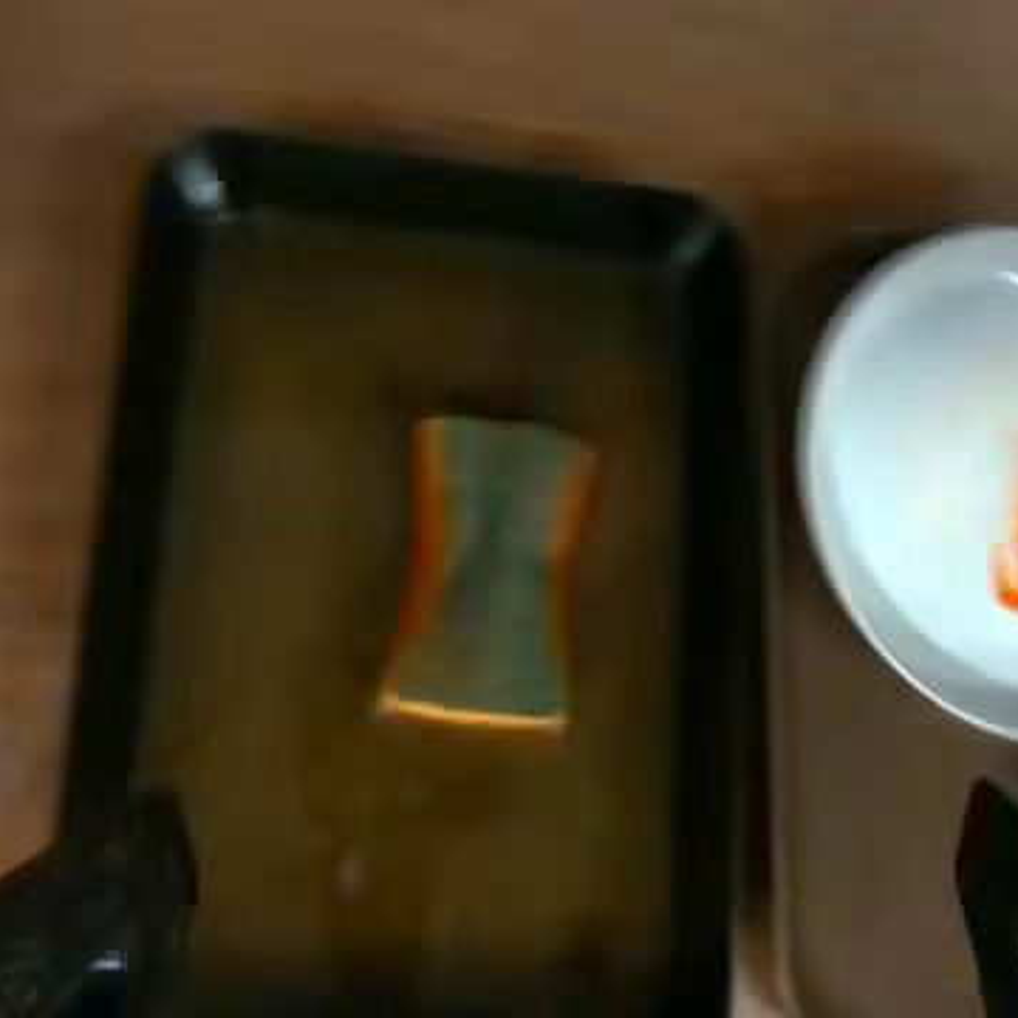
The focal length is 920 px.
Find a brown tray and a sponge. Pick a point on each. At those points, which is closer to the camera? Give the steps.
Brown tray: pixel (835, 846), depth ≈ 31.0 cm
Sponge: pixel (487, 575), depth ≈ 27.9 cm
Depths: 27.9 < 31.0
Closer: sponge
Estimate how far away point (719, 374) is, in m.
0.323
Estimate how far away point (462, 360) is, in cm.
31.5
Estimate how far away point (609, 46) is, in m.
0.350
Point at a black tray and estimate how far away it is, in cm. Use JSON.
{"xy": [241, 821], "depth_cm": 27.6}
